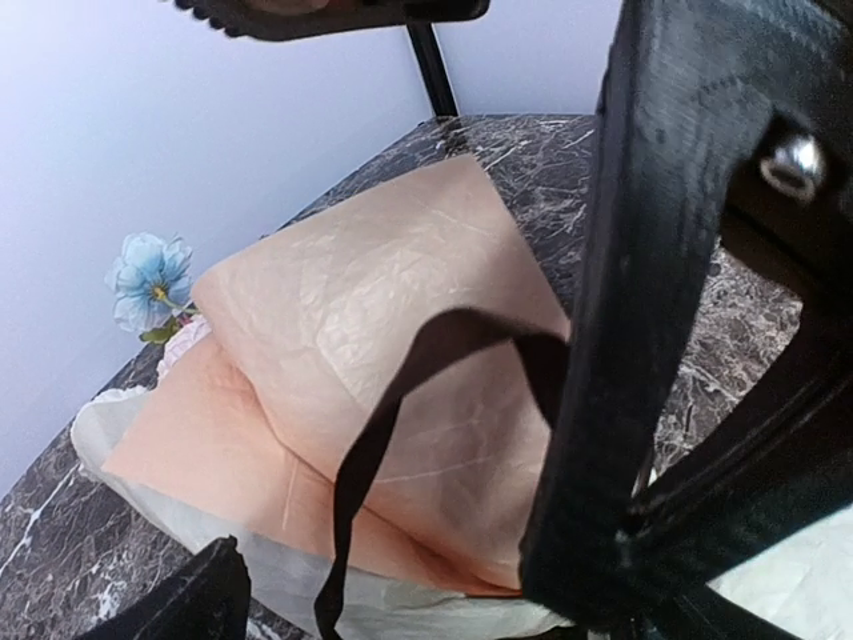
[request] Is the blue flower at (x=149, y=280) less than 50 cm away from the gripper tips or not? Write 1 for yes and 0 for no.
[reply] 1
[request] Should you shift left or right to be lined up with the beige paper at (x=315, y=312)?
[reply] Left, that's it.
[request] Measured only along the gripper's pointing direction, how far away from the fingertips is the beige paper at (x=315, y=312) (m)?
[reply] 0.06 m or so.
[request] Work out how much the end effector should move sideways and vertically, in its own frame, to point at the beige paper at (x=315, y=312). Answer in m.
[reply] The gripper should go 0.03 m left and 0.04 m up.
